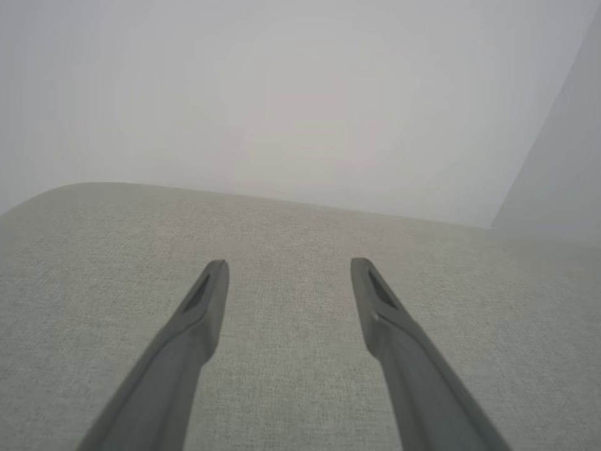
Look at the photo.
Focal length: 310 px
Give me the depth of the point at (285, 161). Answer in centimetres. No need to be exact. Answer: 66 cm
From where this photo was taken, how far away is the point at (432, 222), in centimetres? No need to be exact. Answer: 47 cm
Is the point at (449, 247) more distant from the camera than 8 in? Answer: yes
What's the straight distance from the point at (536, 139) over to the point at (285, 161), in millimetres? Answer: 543 mm
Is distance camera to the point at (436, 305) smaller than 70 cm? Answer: yes
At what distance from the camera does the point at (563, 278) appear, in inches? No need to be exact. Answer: 15 in
